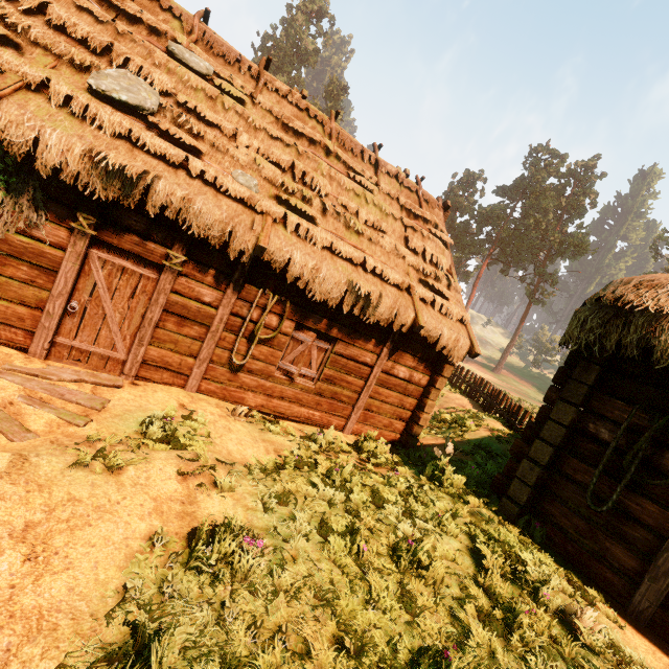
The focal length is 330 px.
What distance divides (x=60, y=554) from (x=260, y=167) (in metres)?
6.93

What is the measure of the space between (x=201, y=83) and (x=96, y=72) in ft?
7.15

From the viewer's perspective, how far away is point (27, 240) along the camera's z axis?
5.32 meters

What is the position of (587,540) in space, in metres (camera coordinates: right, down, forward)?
(3.72, 3.03, 4.91)

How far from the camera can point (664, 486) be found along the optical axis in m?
4.49

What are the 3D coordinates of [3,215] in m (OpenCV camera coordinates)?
(-5.07, -1.82, 5.13)

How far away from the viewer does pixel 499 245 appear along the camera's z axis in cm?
5597

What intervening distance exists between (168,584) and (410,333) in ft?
23.5

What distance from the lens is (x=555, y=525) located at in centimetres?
525

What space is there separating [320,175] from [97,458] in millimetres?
7591

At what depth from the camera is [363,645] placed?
108 inches

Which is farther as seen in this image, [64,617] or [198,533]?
[198,533]

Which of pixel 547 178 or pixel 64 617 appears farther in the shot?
pixel 547 178

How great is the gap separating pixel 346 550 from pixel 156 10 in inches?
450

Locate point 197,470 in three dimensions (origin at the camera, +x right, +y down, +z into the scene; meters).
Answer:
(-1.58, 1.57, 3.85)

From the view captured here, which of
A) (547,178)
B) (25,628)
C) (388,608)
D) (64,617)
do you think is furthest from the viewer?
(547,178)

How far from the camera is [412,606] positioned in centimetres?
333

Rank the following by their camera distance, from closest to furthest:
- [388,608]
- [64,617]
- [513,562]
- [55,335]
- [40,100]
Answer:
[64,617]
[388,608]
[513,562]
[40,100]
[55,335]

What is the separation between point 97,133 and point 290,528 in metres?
6.47

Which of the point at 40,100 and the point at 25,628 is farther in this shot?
the point at 40,100

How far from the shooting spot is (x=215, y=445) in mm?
5395

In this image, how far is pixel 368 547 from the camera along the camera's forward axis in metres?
3.83

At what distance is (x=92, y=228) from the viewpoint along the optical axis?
18.2ft
